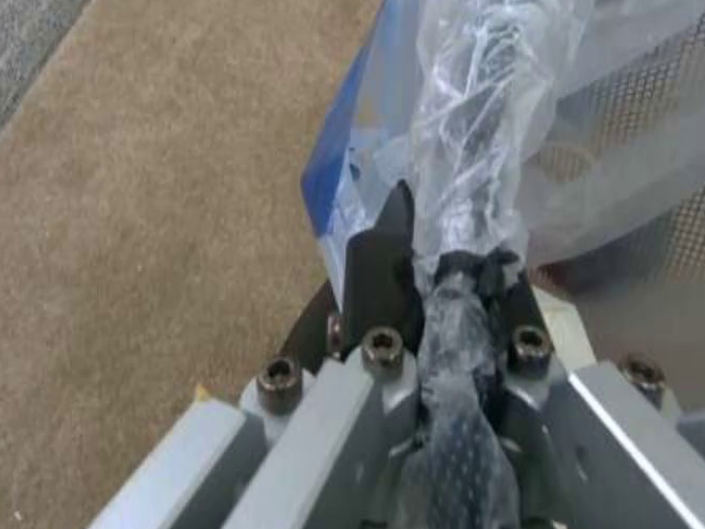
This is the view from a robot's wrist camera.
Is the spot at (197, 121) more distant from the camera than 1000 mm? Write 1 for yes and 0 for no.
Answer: 0
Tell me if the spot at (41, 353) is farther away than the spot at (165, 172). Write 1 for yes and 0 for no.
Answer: 0
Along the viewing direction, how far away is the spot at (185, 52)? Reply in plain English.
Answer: The spot at (185, 52) lies at roughly 536 mm from the camera.
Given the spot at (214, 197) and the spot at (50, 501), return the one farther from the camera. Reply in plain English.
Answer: Comparing the spot at (214, 197) with the spot at (50, 501), the object at greater depth is the spot at (214, 197).
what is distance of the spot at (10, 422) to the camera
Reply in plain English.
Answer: The spot at (10, 422) appears at a camera distance of 359 mm.
